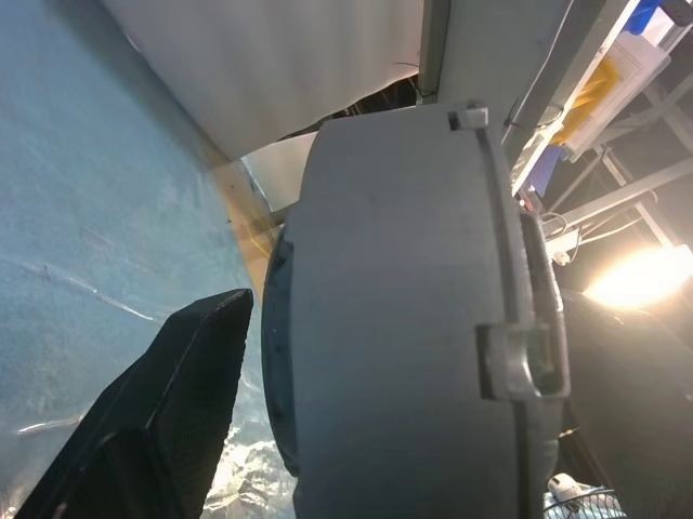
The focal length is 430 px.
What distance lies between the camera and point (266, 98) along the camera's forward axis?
2.044 ft

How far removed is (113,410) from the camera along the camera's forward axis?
0.063 meters

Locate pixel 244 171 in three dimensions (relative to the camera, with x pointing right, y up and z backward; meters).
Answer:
(-0.234, 0.209, -0.937)

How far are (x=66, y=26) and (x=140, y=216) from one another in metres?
0.186

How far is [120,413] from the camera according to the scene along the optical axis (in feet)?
0.203

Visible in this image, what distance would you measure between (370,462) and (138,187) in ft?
1.171

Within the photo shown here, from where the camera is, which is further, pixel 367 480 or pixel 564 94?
pixel 564 94

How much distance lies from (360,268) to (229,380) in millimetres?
41

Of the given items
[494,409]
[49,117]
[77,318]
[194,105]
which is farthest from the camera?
[194,105]

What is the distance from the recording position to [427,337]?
6.2 cm

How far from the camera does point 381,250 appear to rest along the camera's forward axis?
0.220 ft

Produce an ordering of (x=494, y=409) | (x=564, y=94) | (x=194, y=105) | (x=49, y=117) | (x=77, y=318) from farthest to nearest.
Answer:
(x=194, y=105) > (x=564, y=94) > (x=49, y=117) > (x=77, y=318) > (x=494, y=409)

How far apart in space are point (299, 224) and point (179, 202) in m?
0.412

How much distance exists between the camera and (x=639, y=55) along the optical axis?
492 millimetres

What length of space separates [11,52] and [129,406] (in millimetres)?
299

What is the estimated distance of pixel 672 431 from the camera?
0.063 m

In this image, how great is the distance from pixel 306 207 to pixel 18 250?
180 mm

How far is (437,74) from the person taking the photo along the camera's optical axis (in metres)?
0.715

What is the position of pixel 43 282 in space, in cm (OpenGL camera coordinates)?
(-14.0, -0.8, -19.1)

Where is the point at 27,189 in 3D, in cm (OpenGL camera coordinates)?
(-16.3, 3.9, -21.1)

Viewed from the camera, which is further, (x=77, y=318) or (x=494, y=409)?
(x=77, y=318)

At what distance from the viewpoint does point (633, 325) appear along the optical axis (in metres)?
0.073
